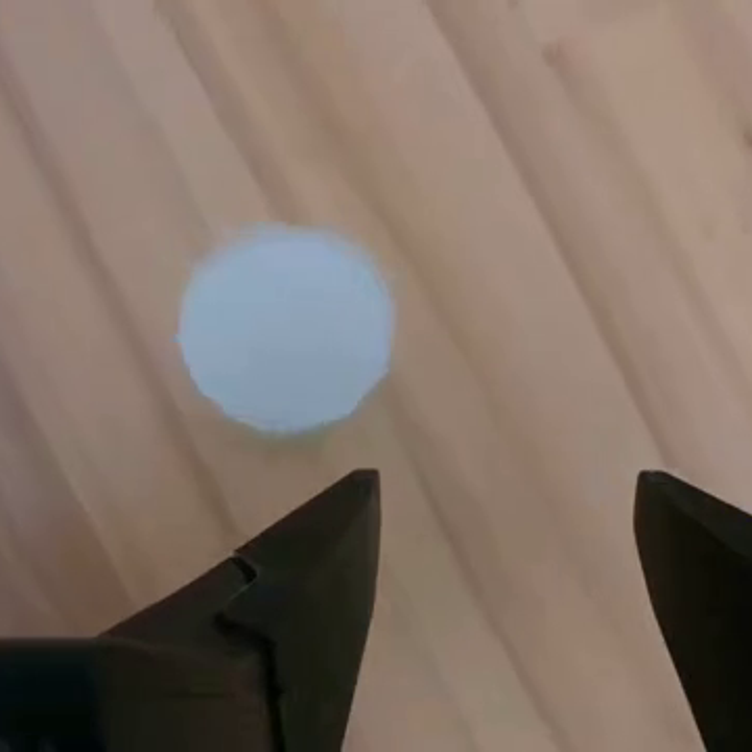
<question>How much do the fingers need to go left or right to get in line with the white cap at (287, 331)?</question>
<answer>Left by 3.2cm.</answer>
